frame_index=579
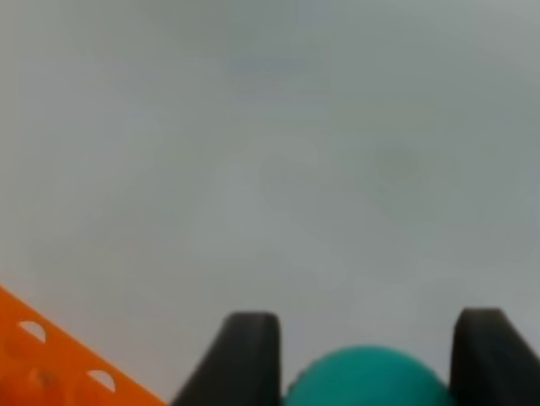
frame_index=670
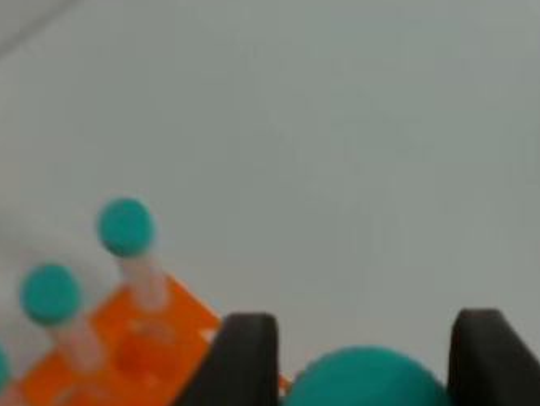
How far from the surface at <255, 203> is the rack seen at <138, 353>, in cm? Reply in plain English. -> Just about 11.7 centimeters.
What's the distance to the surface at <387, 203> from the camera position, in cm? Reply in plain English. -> It's 51.3 centimeters away.
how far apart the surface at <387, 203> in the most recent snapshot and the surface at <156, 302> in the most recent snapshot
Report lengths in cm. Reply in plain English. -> About 14.5 centimeters.
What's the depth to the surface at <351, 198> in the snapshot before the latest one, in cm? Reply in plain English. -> The camera is 50.5 centimeters from the surface at <351, 198> in the snapshot before the latest one.
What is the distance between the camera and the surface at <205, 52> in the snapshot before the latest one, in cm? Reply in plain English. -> It's roughly 55.0 centimeters from the lens.
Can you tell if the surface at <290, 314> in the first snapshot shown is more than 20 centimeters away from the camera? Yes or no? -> yes
